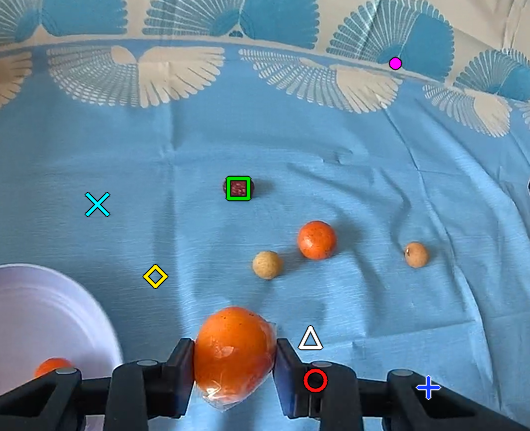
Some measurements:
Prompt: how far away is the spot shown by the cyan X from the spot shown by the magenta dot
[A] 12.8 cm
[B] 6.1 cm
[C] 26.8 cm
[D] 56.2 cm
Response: D

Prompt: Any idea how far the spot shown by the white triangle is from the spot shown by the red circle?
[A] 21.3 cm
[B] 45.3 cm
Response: A

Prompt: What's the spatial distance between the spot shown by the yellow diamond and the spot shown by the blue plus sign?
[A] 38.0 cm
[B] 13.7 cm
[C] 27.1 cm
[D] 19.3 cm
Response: C

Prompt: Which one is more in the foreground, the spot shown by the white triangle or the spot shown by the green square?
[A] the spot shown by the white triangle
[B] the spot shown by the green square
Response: A

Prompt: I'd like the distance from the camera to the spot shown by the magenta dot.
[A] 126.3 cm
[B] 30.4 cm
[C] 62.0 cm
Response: C

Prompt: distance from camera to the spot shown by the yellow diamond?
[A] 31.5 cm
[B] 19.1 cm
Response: A

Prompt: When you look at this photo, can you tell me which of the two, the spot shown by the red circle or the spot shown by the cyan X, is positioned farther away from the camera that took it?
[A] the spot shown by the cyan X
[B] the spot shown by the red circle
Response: A

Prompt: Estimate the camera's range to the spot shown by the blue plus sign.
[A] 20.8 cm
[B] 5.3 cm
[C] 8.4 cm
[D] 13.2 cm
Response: C

